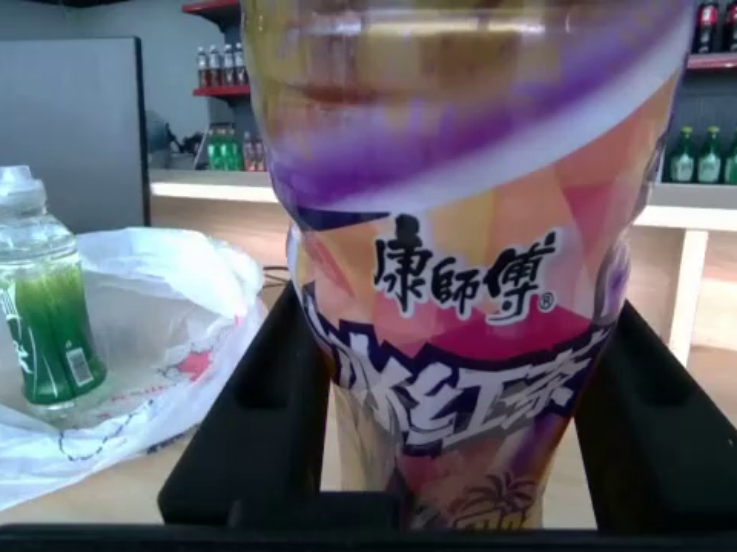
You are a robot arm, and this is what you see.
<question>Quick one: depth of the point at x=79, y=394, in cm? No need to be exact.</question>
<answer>48 cm</answer>
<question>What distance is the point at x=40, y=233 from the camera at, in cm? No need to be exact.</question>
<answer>44 cm</answer>
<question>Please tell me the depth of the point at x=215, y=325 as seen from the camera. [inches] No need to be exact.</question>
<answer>23 in</answer>
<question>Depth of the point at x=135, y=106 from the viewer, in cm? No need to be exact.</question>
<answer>73 cm</answer>
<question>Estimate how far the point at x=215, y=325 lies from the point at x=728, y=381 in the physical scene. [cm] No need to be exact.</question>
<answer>54 cm</answer>
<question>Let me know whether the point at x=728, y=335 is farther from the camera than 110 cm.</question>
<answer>Nope</answer>
